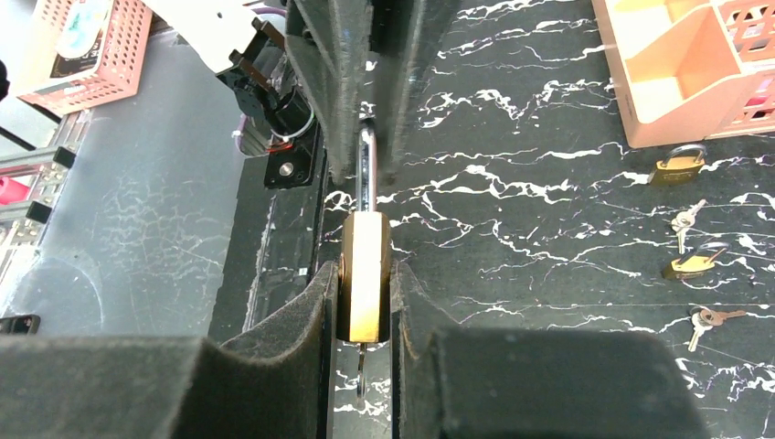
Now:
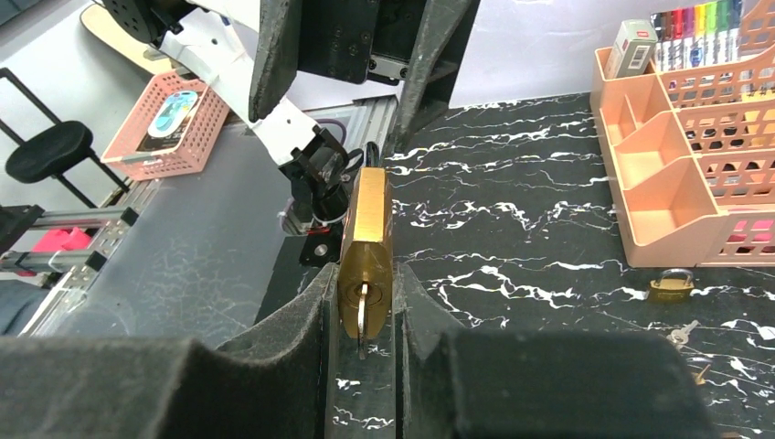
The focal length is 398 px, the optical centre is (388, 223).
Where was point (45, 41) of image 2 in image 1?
out of view
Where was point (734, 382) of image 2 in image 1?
[742, 260]
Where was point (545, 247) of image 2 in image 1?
[535, 136]
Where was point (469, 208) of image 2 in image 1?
[447, 102]
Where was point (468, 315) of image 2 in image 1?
[456, 221]
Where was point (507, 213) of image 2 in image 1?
[491, 102]
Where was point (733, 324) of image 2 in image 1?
[743, 198]
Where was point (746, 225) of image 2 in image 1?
[770, 84]
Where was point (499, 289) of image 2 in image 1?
[488, 189]
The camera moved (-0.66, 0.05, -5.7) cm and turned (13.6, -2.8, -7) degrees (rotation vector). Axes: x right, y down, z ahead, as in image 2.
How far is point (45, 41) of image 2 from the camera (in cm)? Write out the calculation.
In image 1: out of view, so can't triangulate
Depth by eye ≈ 190.3 cm
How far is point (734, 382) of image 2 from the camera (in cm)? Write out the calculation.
In image 1: (742, 260)
Lens distortion: small
With the camera's turn undone = (742, 260) rotated by (-13.6, 2.8, 7) degrees = (791, 414)
Shift in x = 791 - 734 = 57 px
Pixels from centre = 791 - 388 = 403 px
Depth = (focal length * move right - pixels from centre * move ahead) / shift = (398 * (-0.66) - 403 * (-5.7)) / 57 = (-262.68 - (-2297.1)) / 57 = 2034.42 / 57 = 35.7 cm
